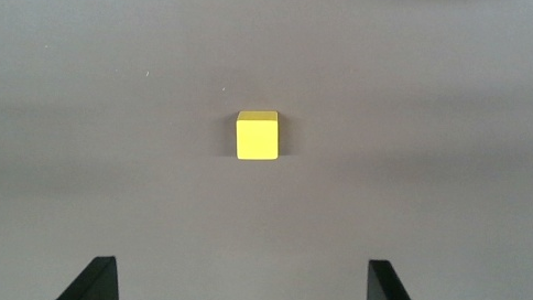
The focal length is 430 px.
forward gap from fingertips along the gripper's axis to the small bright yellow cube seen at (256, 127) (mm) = 349
